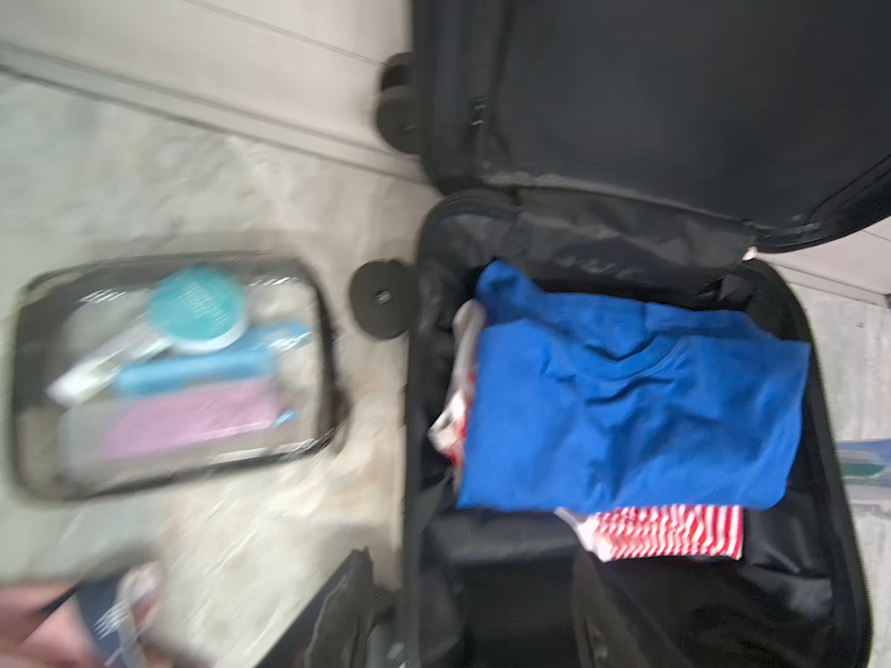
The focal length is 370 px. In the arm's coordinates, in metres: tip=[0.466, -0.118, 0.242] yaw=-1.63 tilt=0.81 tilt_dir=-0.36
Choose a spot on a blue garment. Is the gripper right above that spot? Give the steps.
Blue garment: pixel (627, 405)
Where the gripper would land: (406, 518)
Error right in the image ≈ 0.186 m
Error up in the image ≈ 0.071 m
Image right, in the arm's axes = (cos(yaw), sin(yaw)) = (cos(-1.63), sin(-1.63)) = (-0.059, -0.998)
Image up, in the arm's axes = (-sin(yaw), cos(yaw)) = (0.998, -0.059)
Move = error right × image right + error up × image up = 0.186 × (-0.059, -0.998) + 0.071 × (0.998, -0.059) = (0.060, -0.190) m
Target = tip + move = (0.466, -0.118) + (0.060, -0.190) = (0.526, -0.308) m
Length of the move = √(0.060² + (-0.190)²) = 0.199 m
Lined up (within 0.02 m)? 0.199 ≥ 0.02, so no
